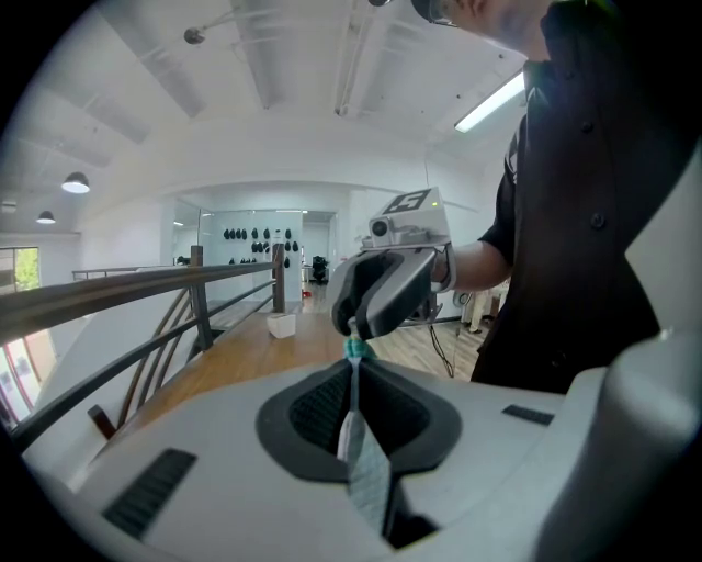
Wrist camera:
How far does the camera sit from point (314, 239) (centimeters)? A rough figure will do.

I'd estimate 668 cm.

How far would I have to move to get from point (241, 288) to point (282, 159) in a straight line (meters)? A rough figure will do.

Looks like 3.21 m.

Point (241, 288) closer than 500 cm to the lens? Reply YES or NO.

YES

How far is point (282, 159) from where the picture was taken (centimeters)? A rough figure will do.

Somewhere near 196 cm.

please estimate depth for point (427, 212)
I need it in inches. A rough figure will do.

Maybe 6 in.

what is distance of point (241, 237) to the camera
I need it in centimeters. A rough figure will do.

Approximately 366 cm.

